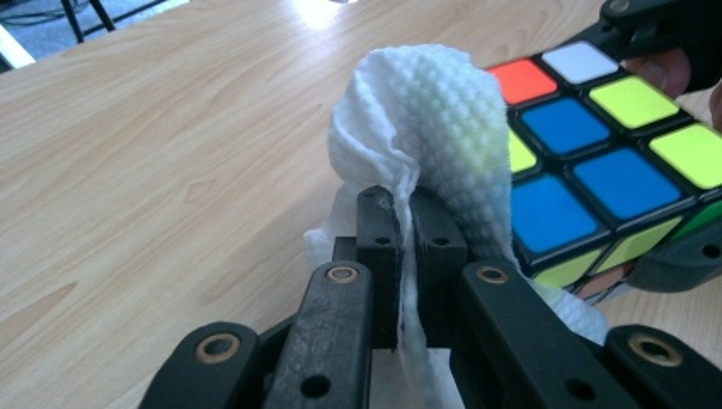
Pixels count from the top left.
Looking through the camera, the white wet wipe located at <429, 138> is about 85 millimetres away.
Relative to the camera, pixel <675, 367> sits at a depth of 52 millimetres.
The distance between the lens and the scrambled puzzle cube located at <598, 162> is 85 millimetres.
